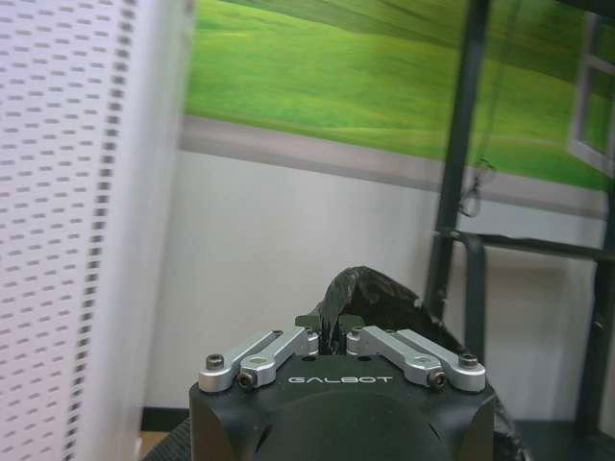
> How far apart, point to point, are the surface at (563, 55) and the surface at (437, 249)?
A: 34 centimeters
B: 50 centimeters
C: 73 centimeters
C: 73 centimeters
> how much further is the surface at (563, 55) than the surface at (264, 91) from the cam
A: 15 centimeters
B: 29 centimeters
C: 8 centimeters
A: 15 centimeters
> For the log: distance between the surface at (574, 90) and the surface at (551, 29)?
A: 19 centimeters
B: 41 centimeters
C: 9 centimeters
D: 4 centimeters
A: 19 centimeters
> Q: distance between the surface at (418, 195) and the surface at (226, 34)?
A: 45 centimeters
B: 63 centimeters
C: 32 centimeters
B: 63 centimeters
